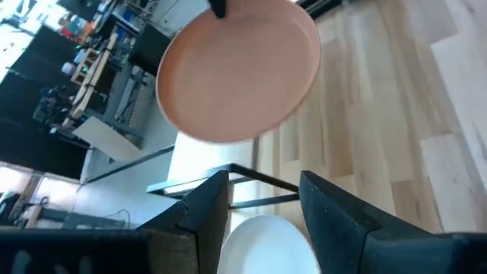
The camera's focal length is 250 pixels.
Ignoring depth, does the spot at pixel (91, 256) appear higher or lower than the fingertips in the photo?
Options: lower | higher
lower
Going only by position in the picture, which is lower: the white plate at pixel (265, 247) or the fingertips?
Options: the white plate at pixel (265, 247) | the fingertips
the white plate at pixel (265, 247)
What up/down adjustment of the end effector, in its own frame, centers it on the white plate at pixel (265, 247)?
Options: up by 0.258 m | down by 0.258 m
down by 0.258 m
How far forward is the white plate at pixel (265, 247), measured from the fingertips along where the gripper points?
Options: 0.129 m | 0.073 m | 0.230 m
0.230 m
